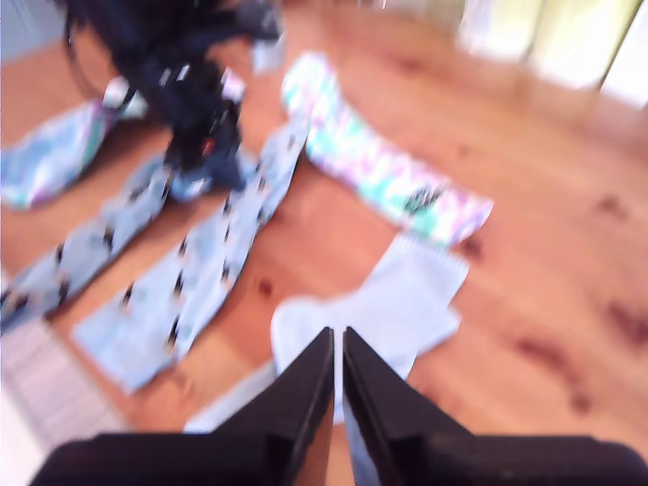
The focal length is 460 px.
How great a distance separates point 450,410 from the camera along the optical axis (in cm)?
30.9

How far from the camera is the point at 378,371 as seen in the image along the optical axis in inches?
4.01

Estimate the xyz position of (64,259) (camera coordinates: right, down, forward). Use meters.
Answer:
(-0.220, 0.012, 0.380)

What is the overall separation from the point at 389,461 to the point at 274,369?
242mm

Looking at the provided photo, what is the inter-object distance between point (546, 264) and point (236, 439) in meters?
0.38

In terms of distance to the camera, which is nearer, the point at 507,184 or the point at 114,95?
the point at 507,184

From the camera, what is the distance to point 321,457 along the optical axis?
10.3 cm

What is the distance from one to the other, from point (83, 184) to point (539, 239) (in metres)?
0.45

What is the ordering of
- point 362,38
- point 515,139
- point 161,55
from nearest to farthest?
point 161,55
point 515,139
point 362,38

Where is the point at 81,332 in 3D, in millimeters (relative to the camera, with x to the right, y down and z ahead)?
(-194, 68, 358)

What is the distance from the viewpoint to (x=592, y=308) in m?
0.36

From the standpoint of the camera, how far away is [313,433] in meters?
0.09

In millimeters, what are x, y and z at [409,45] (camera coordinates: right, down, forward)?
(112, -285, 653)

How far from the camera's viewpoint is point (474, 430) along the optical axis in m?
0.30

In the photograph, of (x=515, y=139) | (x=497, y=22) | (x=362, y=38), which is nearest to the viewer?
(x=515, y=139)

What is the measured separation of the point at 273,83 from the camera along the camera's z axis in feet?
1.95

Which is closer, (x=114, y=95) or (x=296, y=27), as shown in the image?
(x=114, y=95)

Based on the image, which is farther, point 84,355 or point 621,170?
point 621,170

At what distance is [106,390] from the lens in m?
0.33

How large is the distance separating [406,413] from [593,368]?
300 mm

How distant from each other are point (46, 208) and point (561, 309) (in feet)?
1.56

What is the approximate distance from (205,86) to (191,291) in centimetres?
15.6

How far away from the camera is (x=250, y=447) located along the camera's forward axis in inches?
2.18
